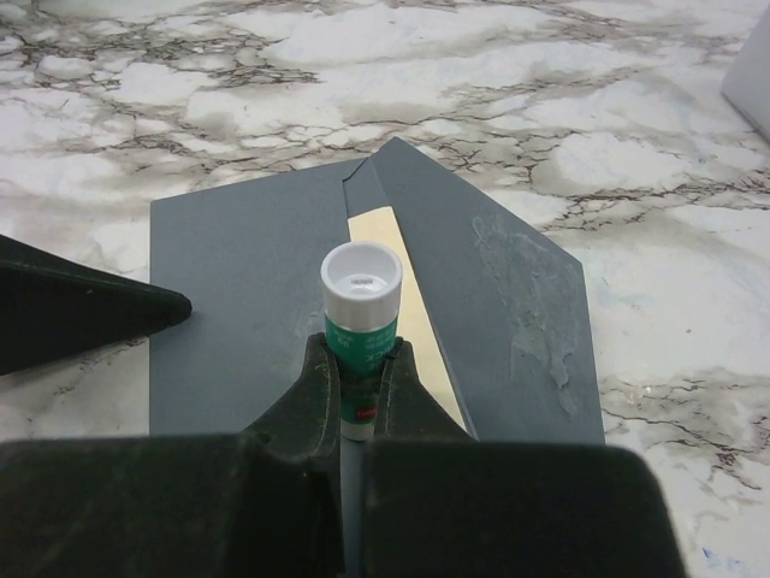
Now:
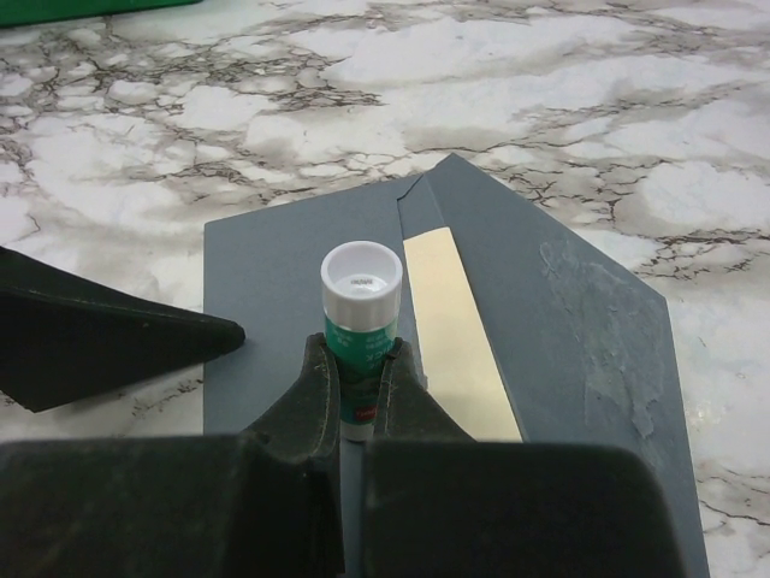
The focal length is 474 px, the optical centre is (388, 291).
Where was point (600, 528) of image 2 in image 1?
on the gripper
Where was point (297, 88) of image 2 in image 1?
[236, 66]
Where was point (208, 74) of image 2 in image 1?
[145, 51]
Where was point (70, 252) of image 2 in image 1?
[6, 221]
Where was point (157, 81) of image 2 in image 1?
[90, 57]
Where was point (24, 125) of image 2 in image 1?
out of view
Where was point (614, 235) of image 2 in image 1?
[531, 195]
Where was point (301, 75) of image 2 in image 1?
[240, 54]
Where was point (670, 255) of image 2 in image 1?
[579, 211]
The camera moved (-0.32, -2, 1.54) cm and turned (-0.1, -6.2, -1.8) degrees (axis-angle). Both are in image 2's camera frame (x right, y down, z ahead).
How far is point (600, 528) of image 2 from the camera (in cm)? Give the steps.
In image 1: it moves with the camera, so can't triangulate
Depth by eye ≈ 3.0 cm
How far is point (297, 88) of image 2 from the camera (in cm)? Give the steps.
In image 1: (236, 66)
Lens distortion: small
With the camera's turn undone = (236, 66) rotated by (0.1, 6.2, 1.8) degrees = (298, 67)
Disparity in y = 67 − 88 = -21 px
Pixels from centre = 67 − 291 = -224 px
Depth = (focal length × move down − pixels from centre × move ahead) / disparity = (474 × (-2) − (-224) × 1.54) / (-21) = (-948 − (-344.96)) / (-21) = -603.04 / (-21) = 28.7 cm
